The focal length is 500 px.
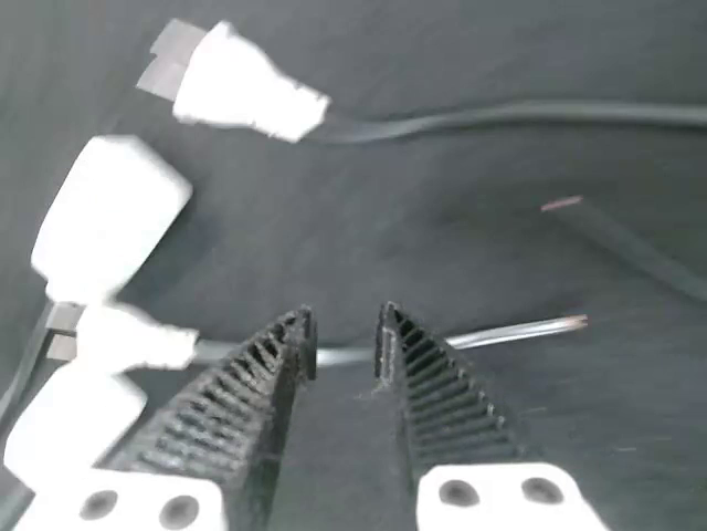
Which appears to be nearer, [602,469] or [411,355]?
[411,355]

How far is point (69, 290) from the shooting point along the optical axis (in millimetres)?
181

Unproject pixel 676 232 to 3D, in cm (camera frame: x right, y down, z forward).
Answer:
(9.4, -0.7, 14.4)

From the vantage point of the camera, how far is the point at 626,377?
0.155m

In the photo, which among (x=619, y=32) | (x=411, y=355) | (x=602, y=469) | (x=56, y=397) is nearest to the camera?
(x=411, y=355)

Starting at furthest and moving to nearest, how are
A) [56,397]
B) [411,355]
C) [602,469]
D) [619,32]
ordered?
[56,397], [602,469], [619,32], [411,355]

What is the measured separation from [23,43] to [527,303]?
0.190m

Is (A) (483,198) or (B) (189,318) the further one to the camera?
(B) (189,318)

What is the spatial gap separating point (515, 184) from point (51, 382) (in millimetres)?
187

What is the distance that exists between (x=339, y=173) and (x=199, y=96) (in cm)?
5.2

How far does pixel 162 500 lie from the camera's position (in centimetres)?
7.3

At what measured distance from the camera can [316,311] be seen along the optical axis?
0.171 m

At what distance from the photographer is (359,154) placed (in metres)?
0.158

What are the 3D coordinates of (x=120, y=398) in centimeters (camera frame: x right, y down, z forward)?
(-8.6, 5.3, 19.1)

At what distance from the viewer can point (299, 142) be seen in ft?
0.526

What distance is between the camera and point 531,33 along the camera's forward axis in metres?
0.142

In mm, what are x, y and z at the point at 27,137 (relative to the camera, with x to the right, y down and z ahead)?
(-114, -43, 180)

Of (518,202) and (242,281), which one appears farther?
(242,281)

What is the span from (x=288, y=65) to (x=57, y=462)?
0.581 feet

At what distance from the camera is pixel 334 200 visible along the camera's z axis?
0.162 meters

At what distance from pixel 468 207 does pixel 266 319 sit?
78mm

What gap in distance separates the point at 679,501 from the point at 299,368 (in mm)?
135

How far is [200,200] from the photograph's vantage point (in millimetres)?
171
